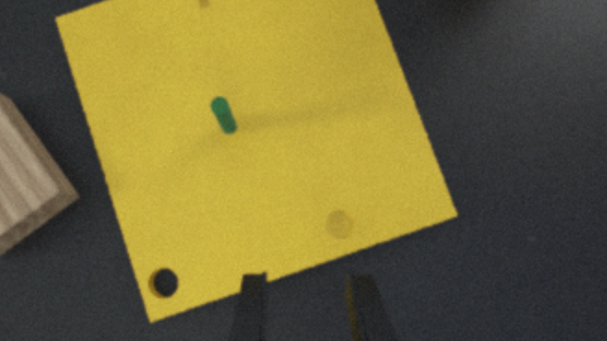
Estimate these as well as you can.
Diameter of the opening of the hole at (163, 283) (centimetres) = 1.8
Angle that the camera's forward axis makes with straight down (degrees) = 9
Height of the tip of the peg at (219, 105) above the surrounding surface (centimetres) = 4.4
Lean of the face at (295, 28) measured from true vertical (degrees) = 90
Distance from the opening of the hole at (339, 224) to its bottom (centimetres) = 0.4
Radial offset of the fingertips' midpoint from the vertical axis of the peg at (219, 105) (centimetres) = 9.1
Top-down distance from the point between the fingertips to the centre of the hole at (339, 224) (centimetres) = 3.5
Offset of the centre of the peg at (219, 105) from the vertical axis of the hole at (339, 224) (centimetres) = 8.5
